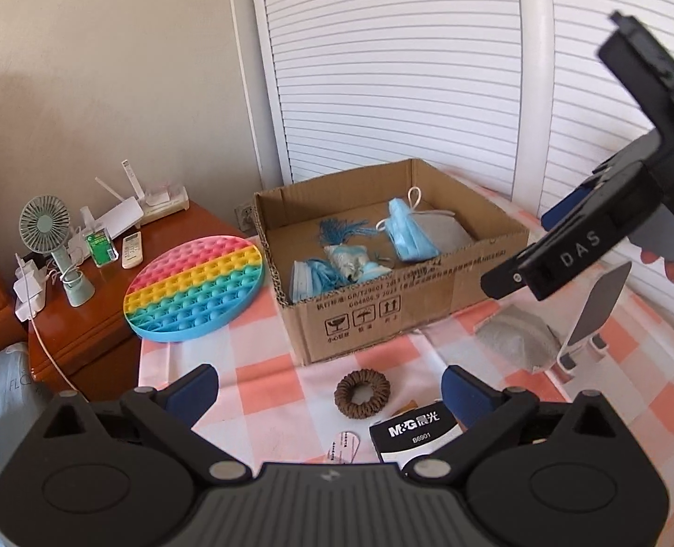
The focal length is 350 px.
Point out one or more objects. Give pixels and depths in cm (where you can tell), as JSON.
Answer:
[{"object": "cardboard box", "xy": [395, 271]}, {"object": "brown scrunchie", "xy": [363, 393], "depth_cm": 28.0}, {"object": "grey pouch", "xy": [446, 234], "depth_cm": 37.7}, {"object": "checked counter", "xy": [264, 383], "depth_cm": 30.1}]

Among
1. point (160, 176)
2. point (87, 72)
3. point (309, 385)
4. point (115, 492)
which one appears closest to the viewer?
point (115, 492)

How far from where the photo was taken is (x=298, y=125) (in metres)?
0.913

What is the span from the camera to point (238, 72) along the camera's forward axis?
2.828 ft

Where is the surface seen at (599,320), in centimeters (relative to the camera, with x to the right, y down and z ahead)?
(23.2, 3.9, 24.1)

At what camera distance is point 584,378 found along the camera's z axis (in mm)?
248

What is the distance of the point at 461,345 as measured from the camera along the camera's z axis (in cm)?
31.1

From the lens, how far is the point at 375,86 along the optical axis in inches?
26.06

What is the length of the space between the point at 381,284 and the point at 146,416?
22.5cm

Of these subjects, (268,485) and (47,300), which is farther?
(47,300)

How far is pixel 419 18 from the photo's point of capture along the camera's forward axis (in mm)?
498

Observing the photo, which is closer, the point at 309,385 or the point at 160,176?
the point at 309,385

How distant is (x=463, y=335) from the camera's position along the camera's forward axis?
0.321 meters

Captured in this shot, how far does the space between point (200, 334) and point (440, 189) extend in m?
0.365

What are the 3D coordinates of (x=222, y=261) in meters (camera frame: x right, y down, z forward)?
(-0.151, -0.017, 0.445)

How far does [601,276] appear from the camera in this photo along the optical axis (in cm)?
19.8

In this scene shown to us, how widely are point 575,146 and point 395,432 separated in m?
0.466

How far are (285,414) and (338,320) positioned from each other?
0.304 feet
